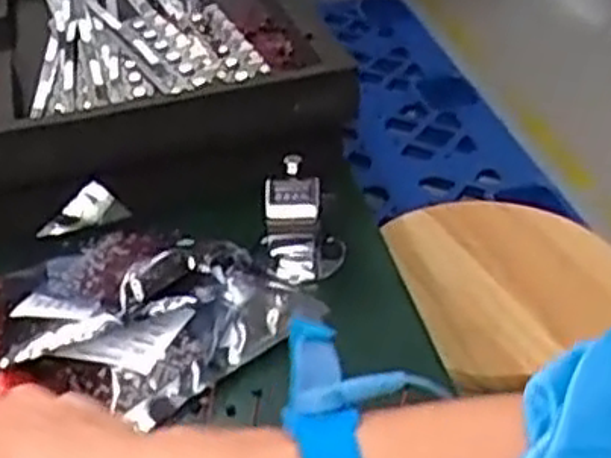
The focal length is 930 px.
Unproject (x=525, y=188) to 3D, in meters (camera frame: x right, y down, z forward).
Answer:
(0.417, -0.076, 1.777)

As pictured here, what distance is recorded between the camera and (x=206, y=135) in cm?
55.4

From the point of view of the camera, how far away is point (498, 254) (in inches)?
39.81

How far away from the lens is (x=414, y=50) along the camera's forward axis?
7.364 feet

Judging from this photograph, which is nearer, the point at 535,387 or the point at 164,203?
the point at 535,387

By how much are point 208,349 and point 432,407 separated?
0.569 ft

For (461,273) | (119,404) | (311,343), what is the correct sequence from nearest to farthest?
(311,343)
(119,404)
(461,273)

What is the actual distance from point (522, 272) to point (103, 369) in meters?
0.637

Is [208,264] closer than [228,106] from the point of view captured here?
Yes

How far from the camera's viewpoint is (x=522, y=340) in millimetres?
922

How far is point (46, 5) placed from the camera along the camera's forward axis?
734 mm

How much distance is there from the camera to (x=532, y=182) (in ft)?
5.795

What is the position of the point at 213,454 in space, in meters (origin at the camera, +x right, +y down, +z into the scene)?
(-0.030, 0.073, 0.299)

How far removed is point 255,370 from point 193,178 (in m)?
0.151

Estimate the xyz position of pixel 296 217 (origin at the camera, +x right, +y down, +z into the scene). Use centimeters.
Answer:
(-0.5, -0.6, 50.9)

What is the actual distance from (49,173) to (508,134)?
4.956 ft

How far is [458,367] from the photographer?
2.957 feet

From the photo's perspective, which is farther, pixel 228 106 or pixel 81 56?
pixel 81 56

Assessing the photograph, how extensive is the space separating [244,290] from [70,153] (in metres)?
0.140

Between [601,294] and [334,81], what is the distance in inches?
20.86

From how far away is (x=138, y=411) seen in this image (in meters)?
0.430

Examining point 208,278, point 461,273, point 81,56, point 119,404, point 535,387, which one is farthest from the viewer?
point 461,273

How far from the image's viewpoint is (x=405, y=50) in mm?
2255
